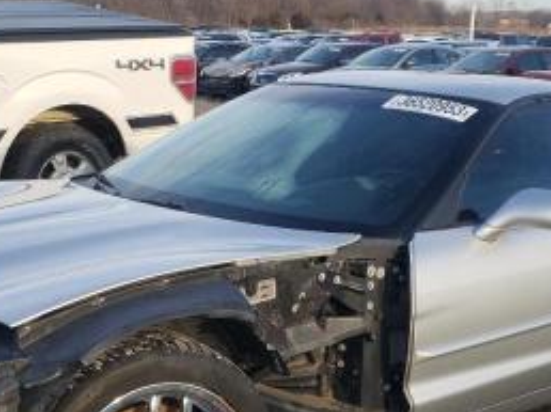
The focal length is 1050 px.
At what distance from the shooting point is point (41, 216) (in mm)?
3585

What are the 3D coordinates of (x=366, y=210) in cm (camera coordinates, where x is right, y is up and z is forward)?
(31, -2, 359)

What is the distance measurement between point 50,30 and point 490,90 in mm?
3611

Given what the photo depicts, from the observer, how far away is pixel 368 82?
4406 millimetres

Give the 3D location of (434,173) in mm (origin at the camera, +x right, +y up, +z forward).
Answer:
(553, 108, 3696)

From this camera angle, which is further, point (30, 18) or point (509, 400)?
point (30, 18)

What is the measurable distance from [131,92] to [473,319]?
427 centimetres

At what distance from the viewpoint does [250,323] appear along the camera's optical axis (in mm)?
3052

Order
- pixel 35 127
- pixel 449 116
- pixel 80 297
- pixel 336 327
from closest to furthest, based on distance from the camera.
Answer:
pixel 80 297 < pixel 336 327 < pixel 449 116 < pixel 35 127

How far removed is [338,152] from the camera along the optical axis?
3950 millimetres

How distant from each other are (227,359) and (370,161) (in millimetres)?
1105

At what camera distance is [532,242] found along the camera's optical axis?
3.75 meters

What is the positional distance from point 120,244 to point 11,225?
498mm

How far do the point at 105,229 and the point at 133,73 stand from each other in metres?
4.08

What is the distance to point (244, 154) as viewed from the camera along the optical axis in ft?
13.4

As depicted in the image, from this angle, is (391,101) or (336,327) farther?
(391,101)

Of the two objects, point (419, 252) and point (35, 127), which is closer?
point (419, 252)

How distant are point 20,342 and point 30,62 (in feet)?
14.4

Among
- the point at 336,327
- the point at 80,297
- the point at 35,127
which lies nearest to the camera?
the point at 80,297

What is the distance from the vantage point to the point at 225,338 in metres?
3.22

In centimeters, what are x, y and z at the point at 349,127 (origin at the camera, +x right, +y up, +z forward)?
(28, 30, 407)

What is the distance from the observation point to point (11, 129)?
21.9 feet

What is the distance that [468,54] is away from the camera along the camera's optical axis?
2069 centimetres
